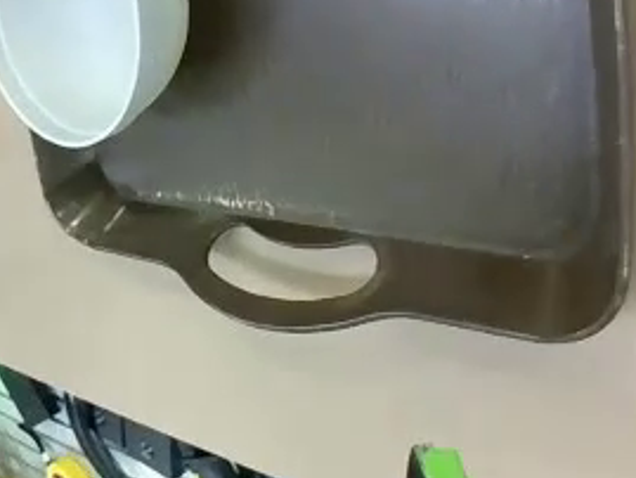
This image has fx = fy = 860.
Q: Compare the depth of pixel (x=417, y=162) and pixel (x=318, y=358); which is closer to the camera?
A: Pixel (x=417, y=162).
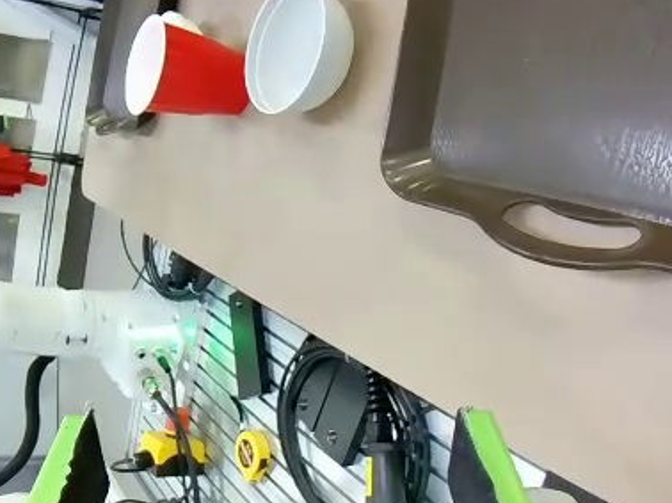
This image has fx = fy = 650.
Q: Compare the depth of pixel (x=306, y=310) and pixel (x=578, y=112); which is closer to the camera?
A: Pixel (x=578, y=112).
